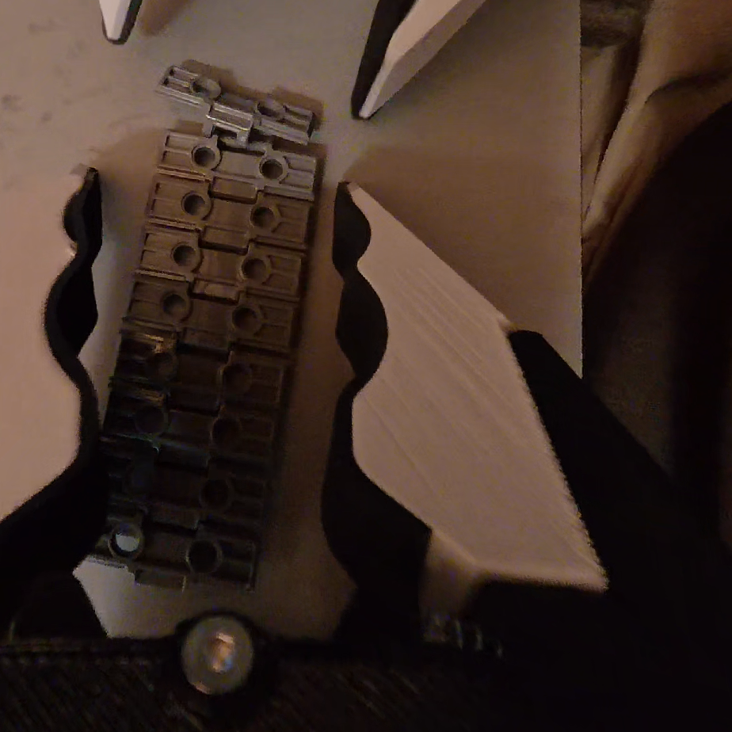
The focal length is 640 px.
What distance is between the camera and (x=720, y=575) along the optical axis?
0.075 metres

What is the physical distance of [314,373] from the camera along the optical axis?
14.9cm

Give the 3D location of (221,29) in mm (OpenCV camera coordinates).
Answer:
(-37, -86, 147)

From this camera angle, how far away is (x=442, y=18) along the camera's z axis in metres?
0.121

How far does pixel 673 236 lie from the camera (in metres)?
0.209

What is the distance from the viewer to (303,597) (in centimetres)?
14.7

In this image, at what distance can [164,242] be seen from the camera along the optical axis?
13.6 cm

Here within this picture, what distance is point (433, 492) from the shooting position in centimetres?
7.6

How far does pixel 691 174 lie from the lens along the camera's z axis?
0.746ft

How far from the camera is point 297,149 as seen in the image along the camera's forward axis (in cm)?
15.0

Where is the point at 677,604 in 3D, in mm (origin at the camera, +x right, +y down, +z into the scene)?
(27, 21, 72)
